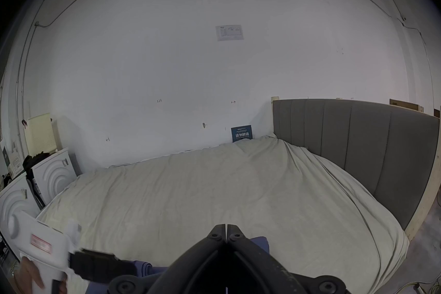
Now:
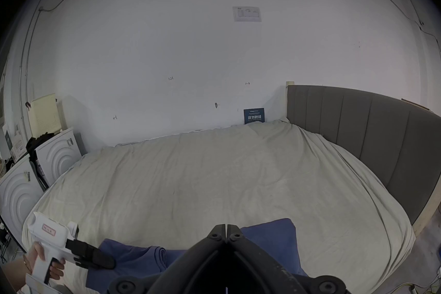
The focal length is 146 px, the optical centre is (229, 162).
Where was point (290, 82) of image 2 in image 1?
[275, 98]
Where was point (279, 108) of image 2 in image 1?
[265, 124]
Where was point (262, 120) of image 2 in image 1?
[250, 137]
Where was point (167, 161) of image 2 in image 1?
[156, 183]
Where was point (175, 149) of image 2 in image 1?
[164, 170]
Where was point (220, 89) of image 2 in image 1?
[207, 109]
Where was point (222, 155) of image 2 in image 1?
[208, 176]
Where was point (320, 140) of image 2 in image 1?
[304, 153]
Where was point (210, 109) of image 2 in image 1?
[198, 128]
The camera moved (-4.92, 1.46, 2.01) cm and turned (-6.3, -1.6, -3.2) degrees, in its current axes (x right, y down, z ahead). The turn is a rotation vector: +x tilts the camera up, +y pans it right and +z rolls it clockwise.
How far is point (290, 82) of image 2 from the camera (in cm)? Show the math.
Same point in image 1: (275, 98)
Lens distortion: too large to triangulate
Depth ≈ 99.6 cm
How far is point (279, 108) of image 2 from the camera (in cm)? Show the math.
Same point in image 1: (265, 124)
Lens distortion: too large to triangulate
Depth ≈ 116.5 cm
